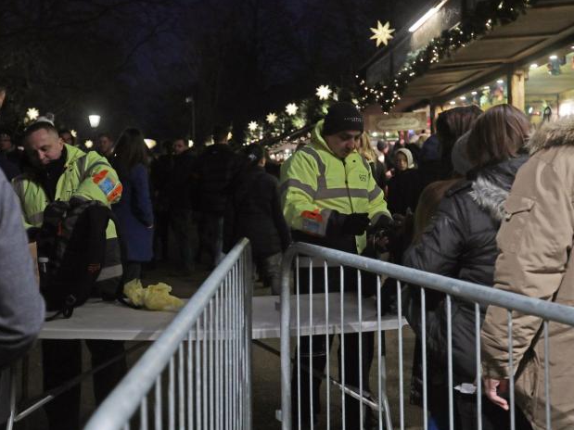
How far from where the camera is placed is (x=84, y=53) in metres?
34.1

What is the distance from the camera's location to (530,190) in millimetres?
2786

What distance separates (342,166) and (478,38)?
5968 mm

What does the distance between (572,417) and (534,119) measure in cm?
1282

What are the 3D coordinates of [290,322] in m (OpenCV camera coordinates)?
(0.02, 0.53, 4.28)

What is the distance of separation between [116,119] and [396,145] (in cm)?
4766

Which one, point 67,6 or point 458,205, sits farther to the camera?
point 67,6

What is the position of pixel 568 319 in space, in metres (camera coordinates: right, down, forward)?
(0.74, 0.28, 2.33)

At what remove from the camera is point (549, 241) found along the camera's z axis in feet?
8.84

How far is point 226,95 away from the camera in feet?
199

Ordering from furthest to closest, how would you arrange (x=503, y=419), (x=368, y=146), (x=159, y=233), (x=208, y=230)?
(x=159, y=233) → (x=208, y=230) → (x=368, y=146) → (x=503, y=419)

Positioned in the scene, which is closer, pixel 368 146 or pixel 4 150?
pixel 368 146

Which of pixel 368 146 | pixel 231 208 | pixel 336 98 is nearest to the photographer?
pixel 368 146

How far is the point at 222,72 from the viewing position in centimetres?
6065

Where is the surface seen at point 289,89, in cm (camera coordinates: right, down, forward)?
(17, -817, 5614)

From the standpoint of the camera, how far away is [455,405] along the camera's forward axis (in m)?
4.00

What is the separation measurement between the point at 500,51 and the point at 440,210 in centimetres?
1013

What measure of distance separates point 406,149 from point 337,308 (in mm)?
7287

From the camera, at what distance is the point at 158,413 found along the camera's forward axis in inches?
72.1

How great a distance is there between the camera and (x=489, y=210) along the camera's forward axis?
3549mm

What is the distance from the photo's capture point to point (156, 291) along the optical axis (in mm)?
4600

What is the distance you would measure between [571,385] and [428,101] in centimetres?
2130

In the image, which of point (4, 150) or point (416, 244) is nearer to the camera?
point (416, 244)
